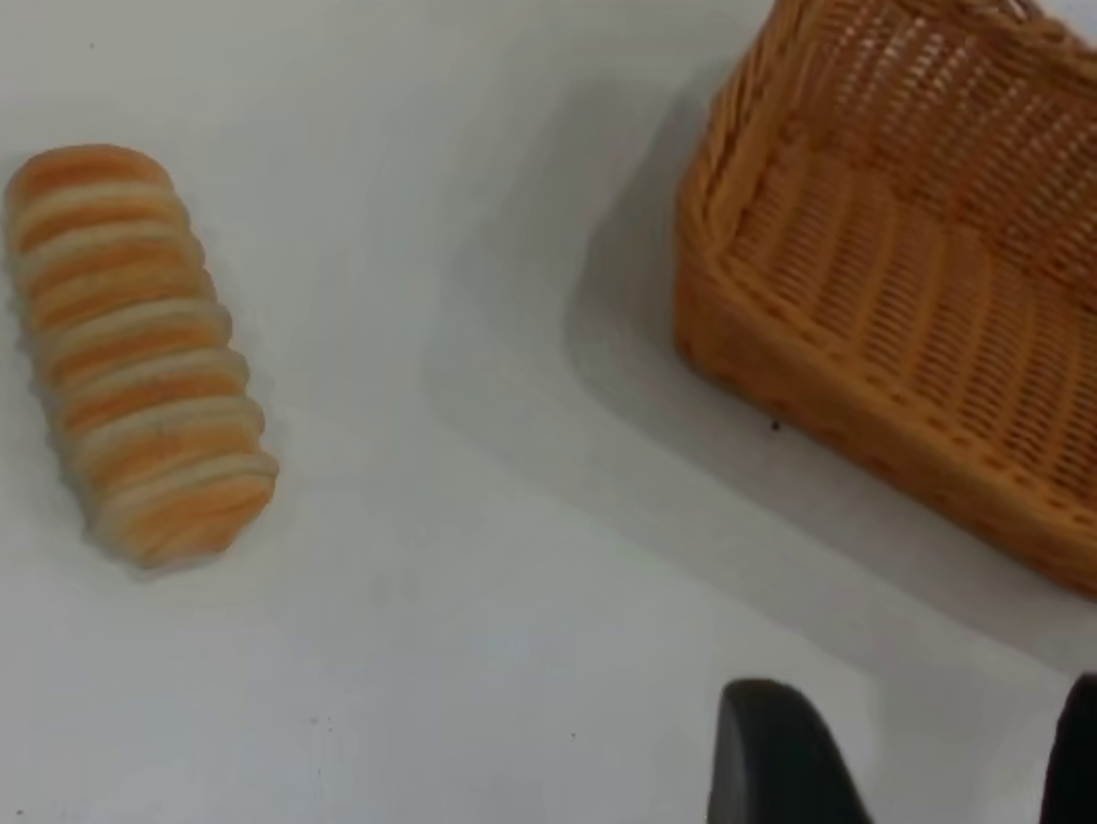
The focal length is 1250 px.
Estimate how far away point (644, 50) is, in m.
0.56
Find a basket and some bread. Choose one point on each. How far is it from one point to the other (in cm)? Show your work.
Basket: pixel (888, 198), depth ≈ 54.3 cm
Bread: pixel (159, 428), depth ≈ 38.8 cm
Gap in the image plane ≈ 29.6 cm
Depth gap = 54.3 - 38.8 = 15.5 cm
Straight-line distance = √(gap in the image plane² + depth gap²) = √(29.6² + 15.5²) = 33.4 cm
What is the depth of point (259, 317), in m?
0.46
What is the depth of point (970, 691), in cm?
48.4
